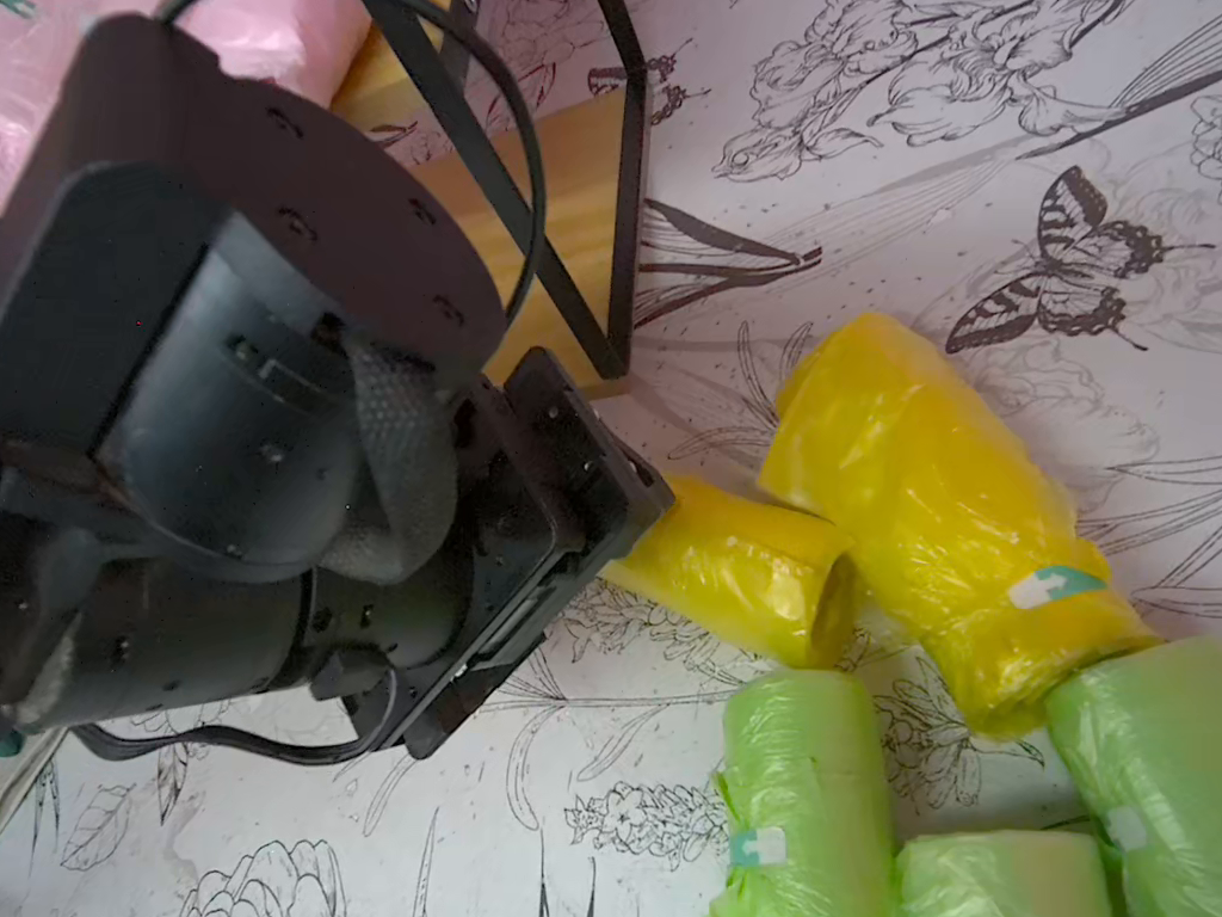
The camera sees the outermost yellow roll located at (889, 454) at a depth of 269 mm.
In the real world, the longest dimension of the outermost yellow roll located at (889, 454) is about 131 mm.
